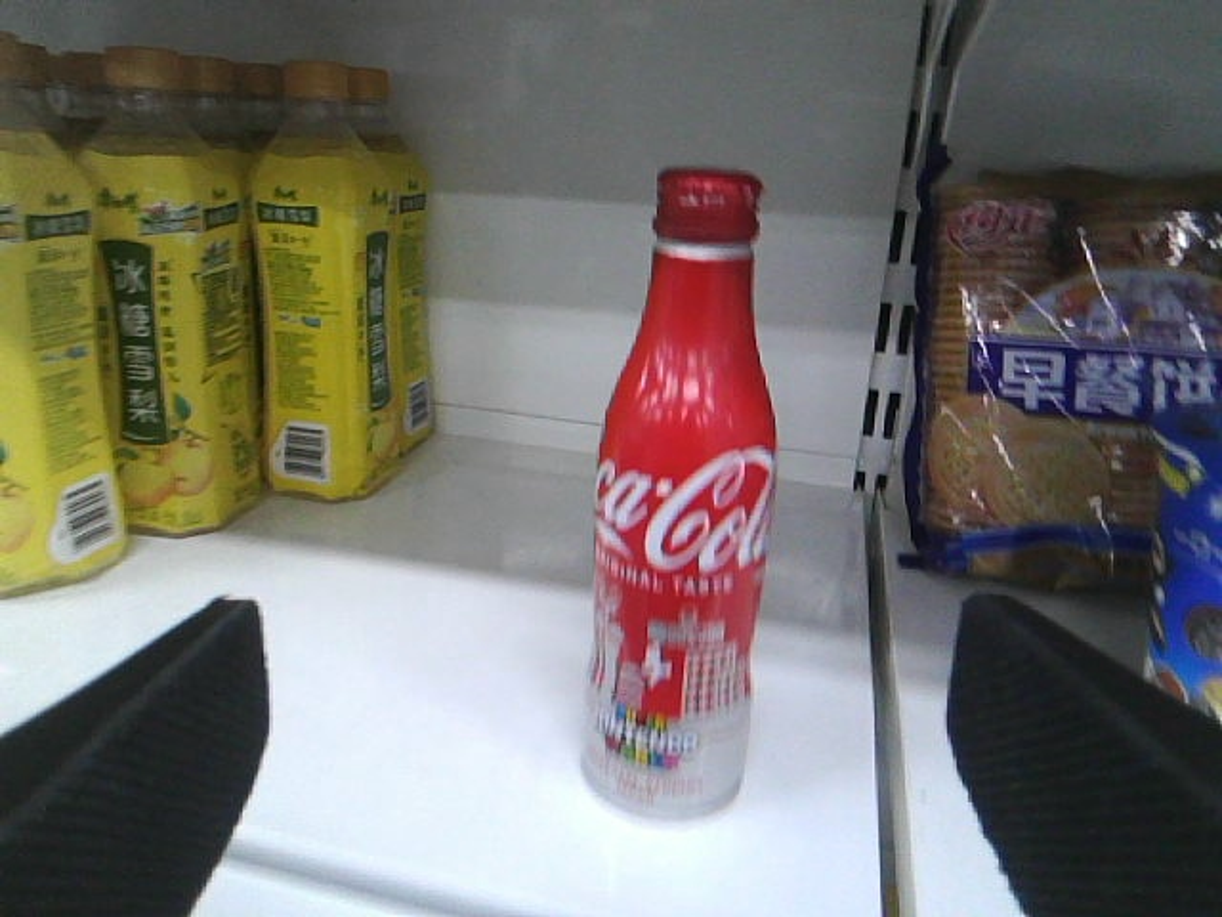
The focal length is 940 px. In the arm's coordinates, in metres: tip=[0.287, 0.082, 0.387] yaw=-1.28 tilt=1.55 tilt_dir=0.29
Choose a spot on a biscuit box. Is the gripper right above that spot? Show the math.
Biscuit box: at (1186, 610)
Going straight down, the gripper lands: below the picture
Gap right in the picture ≈ 0.194 m
Gap up in the picture ≈ 0.164 m
Picture right, in the arm's axes = (cos(yaw), sin(yaw)) = (cos(-1.28), sin(-1.28)) = (0.287, -0.958)
Picture up, in the arm's axes = (-sin(yaw), cos(yaw)) = (0.958, 0.287)
Move = gap right × picture right + gap up × picture up = 0.194 × (0.287, -0.958) + 0.164 × (0.958, 0.287) = (0.213, -0.139) m
New position = tip + move = (0.287, 0.082) + (0.213, -0.139) = (0.500, -0.057) m
Length of the move = √(0.213² + (-0.139)²) = 0.254 m
Lined up (within 0.02 m)? 0.254 ≥ 0.02, so no
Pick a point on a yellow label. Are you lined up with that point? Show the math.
Yellow label: at (62, 511)
Going straight down, the gripper lands: below the picture
Gap right in the picture ≈ -0.213 m
Gap up in the picture ≈ 0.242 m
Picture right, in the arm's axes = (cos(yaw), sin(yaw)) = (cos(-1.28), sin(-1.28)) = (0.287, -0.958)
Picture up, in the arm's axes = (-sin(yaw), cos(yaw)) = (0.958, 0.287)
Move = gap right × picture right + gap up × picture up = -0.213 × (0.287, -0.958) + 0.242 × (0.958, 0.287) = (0.171, 0.274) m
New position = tip + move = (0.287, 0.082) + (0.171, 0.274) = (0.458, 0.356) m
Length of the move = √(0.171² + 0.274²) = 0.323 m
Lined up (within 0.02 m)? 0.323 ≥ 0.02, so no
